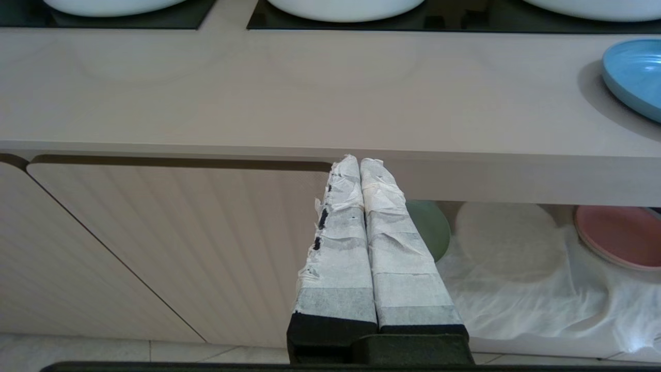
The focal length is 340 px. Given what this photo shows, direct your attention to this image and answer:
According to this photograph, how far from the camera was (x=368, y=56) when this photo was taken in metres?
0.493

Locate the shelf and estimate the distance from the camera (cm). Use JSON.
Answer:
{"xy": [516, 268], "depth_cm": 74.7}

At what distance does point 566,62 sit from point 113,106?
0.619 metres

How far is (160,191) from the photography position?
0.432m

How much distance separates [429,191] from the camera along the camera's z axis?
0.414m

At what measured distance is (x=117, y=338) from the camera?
109.4 centimetres

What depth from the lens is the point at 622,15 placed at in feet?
1.734

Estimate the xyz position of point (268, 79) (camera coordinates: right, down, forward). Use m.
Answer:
(-0.085, -0.150, 0.456)

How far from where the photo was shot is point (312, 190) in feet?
1.366

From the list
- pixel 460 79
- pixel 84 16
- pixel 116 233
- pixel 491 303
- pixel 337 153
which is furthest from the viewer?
pixel 491 303

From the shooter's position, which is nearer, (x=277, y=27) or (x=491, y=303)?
(x=277, y=27)

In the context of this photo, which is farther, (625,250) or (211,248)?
(625,250)

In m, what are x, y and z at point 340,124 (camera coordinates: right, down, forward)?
(0.011, -0.077, 0.395)

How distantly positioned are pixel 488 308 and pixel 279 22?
0.720 m

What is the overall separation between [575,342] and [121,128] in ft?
3.306

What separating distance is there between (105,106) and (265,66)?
0.692 ft

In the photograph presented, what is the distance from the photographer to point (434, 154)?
1.206 feet

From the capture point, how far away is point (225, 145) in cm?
37.4
